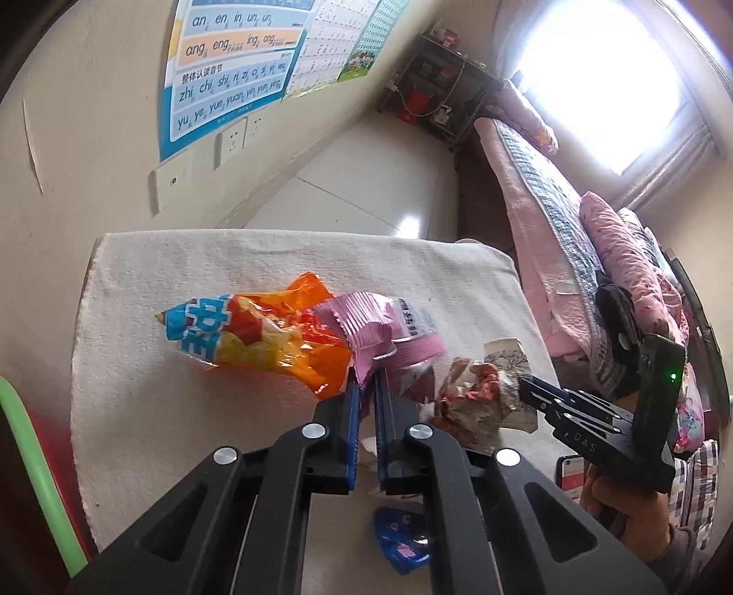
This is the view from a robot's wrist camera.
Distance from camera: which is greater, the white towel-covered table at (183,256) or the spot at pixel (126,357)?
The white towel-covered table at (183,256).
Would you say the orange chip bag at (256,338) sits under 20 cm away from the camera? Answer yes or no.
Yes.
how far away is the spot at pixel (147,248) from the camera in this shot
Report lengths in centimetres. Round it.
~19 cm.
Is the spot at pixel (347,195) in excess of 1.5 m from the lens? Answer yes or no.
No.
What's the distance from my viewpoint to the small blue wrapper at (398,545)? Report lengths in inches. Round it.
~5 in.
